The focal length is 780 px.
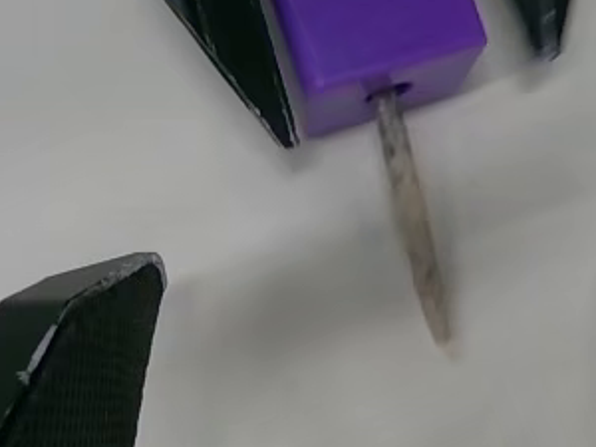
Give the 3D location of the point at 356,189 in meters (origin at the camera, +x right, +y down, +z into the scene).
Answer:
(0.010, -0.006, 0.133)

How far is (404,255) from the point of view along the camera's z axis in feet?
0.43

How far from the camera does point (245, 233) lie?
132 mm

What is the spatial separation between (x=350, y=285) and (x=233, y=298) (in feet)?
0.06

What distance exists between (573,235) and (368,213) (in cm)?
3.5

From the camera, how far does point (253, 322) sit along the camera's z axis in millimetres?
129

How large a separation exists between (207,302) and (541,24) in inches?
2.73

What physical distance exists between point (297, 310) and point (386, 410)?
22 mm

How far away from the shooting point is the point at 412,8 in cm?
11.4

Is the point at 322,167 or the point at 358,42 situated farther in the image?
the point at 322,167

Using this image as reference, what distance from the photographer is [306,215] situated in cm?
13.3

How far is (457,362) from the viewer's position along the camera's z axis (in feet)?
0.42

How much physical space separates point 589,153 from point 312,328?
57mm

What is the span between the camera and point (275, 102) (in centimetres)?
11.9

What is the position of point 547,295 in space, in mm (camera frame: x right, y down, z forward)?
(42, 12, 129)

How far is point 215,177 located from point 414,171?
0.111ft

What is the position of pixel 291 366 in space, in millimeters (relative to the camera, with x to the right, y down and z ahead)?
(-1, 23, 128)

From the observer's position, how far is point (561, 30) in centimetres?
11.9

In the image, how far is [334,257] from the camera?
0.13 m
